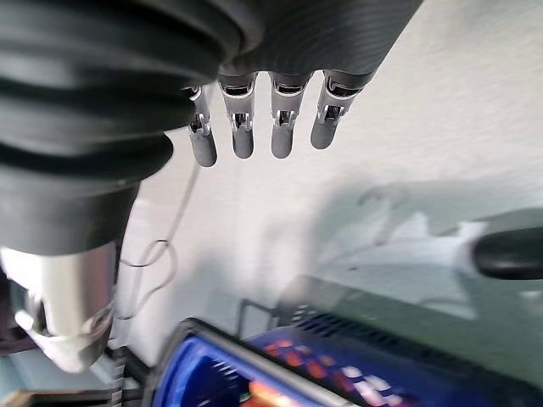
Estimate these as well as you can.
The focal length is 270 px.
Q: How far from the camera would you say the spot at pixel column 357, row 212 is? (Unit: mm) Number only.
A: 549
Q: The spot at pixel column 143, row 328 from the spot at pixel column 451, row 27, distance? (Unit: mm) Number only.
A: 1157
Q: Give me the depth of the spot at pixel column 194, row 346. (Unit: mm) Number only.
A: 309
Q: Please determine how far apart the spot at pixel column 469, row 51 and the spot at pixel column 481, row 151 are. (Unit: mm) Number only.
A: 174
Q: How much greater is the camera distance to the spot at pixel column 143, row 328 than to the spot at pixel column 451, row 27? (Unit: mm) Number only.
A: 489
Q: How far from the camera would you say the spot at pixel column 445, row 248 is? (Unit: mm) Number only.
A: 461
Q: Estimate the true distance between the spot at pixel column 445, row 248 and the spot at pixel column 194, row 346. (Unit: mm) Number only.
A: 433
Q: What's the distance from my viewpoint to the spot at pixel column 469, row 51? (Unit: mm) Number only.
A: 452
